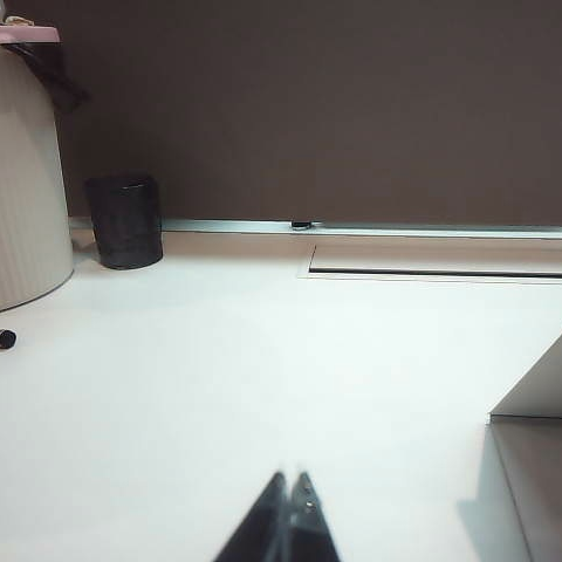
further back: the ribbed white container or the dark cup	the dark cup
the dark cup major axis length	4.4 inches
